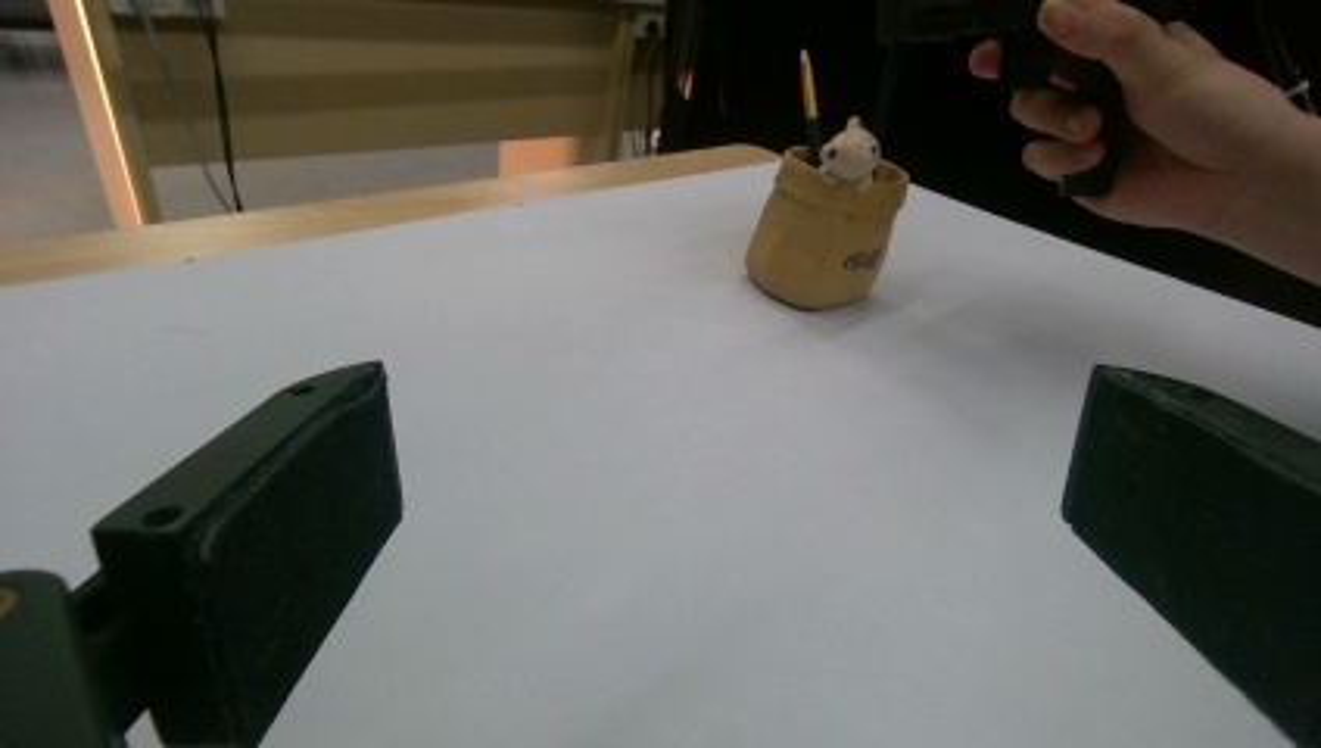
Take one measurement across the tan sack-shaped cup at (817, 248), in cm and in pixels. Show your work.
True size ≈ 7.3 cm
Edge pixels: (798, 307), (841, 180)
Size in the image = √((841 − 798)² + (307 − 180)²) = 134 px
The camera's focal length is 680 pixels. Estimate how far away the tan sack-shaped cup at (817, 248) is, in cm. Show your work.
Distance = focal length × true size ÷ size in the image = 680 × 7.3 ÷ 134 = 37.0 cm
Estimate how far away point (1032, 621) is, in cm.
22.5
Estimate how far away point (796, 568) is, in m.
0.228
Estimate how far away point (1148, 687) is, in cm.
21.1
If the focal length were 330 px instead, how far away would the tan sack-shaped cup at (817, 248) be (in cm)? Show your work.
Distance = focal length × true size ÷ size in the image = 330 × 7.3 ÷ 134 = 18.0 cm
